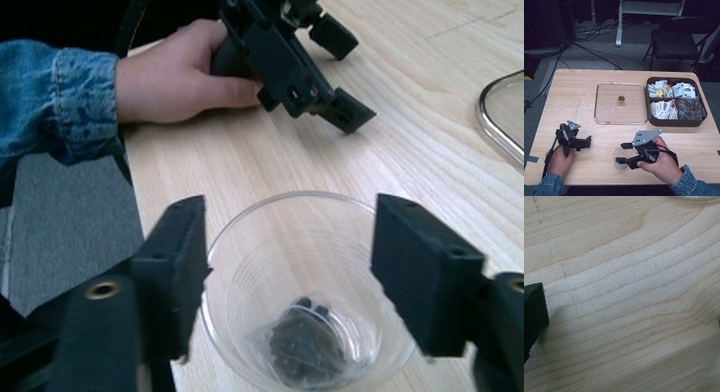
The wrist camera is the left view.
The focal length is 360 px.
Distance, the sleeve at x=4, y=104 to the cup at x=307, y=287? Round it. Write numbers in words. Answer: Twenty-four centimetres.
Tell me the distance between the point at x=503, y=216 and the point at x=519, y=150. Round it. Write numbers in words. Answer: Five centimetres.
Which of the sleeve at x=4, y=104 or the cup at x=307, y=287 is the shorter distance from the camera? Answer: The cup.
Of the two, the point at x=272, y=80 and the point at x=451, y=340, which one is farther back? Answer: The point at x=272, y=80.
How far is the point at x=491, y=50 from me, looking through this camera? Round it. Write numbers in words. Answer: Thirty centimetres.
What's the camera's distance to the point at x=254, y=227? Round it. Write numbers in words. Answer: Twenty-three centimetres.
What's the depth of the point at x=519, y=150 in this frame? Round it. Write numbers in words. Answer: Twenty-four centimetres.
